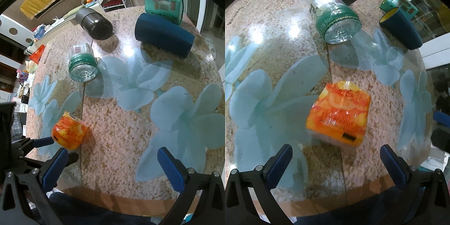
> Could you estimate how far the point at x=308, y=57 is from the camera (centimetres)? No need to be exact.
14 cm.
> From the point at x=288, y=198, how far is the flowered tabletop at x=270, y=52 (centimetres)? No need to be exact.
25 cm.
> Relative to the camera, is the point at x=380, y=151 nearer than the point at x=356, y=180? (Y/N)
Y.
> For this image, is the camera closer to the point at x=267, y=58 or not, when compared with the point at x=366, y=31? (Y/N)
Y.
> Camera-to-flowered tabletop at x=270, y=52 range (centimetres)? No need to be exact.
12 cm.
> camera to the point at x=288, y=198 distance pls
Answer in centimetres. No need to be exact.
13 cm.
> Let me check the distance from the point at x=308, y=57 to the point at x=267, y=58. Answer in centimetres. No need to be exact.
7 cm.
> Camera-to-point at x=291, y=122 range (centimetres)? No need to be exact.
14 cm.
